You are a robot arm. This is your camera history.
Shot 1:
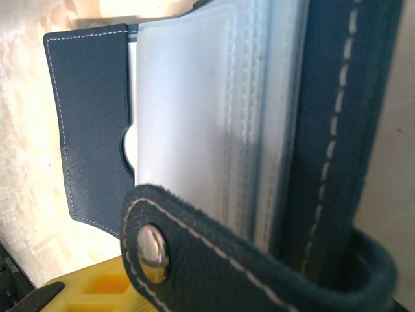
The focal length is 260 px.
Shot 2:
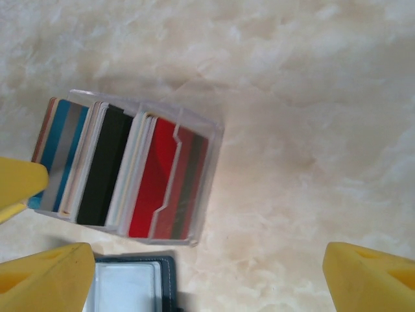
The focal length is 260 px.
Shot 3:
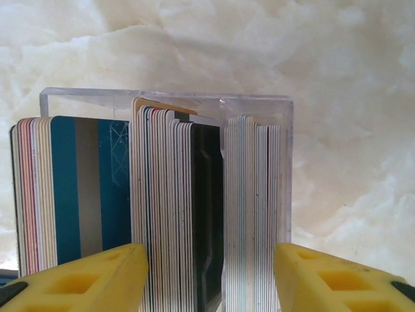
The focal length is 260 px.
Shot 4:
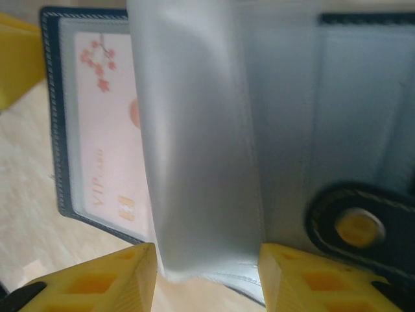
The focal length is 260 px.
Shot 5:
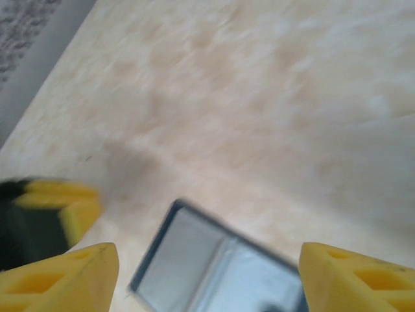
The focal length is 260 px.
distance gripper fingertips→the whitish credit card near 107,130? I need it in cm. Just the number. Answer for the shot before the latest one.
6.9

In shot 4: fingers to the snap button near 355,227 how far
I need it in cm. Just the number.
4.9

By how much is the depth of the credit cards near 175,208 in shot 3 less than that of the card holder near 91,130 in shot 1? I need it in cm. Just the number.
3.4

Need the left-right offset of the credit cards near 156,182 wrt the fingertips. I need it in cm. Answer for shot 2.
left: 3.7

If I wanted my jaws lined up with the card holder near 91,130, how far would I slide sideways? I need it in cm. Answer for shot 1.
left: 5.7

